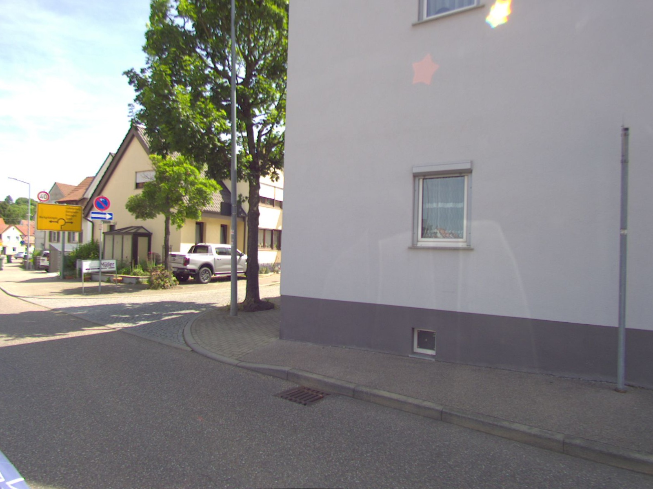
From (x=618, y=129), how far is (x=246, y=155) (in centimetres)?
728

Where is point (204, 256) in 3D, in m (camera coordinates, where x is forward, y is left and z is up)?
(18.95, 5.76, -0.55)

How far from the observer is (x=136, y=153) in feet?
74.0

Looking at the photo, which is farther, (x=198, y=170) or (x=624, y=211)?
(x=198, y=170)

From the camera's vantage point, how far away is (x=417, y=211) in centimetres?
596

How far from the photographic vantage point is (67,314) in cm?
941

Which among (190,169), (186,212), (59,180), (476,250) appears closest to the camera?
(476,250)

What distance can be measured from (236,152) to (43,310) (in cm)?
641

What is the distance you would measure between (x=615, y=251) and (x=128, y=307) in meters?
10.4

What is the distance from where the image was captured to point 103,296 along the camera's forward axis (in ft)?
46.0

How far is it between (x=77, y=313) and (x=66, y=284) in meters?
9.33

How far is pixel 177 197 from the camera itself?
17.7m

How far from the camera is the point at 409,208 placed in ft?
19.5

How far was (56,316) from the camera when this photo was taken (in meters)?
9.09

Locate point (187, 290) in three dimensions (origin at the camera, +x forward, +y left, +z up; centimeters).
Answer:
(1548, 537, -173)

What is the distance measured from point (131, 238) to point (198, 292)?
28.4ft

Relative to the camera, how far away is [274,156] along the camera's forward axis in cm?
1161

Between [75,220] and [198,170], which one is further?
[75,220]

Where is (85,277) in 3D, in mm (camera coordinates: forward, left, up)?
(20547, 12544, -1687)

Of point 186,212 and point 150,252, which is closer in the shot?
point 186,212

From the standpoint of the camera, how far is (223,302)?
1065cm

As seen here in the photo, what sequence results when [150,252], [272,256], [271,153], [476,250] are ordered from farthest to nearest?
1. [272,256]
2. [150,252]
3. [271,153]
4. [476,250]

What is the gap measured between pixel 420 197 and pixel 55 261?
30098 mm
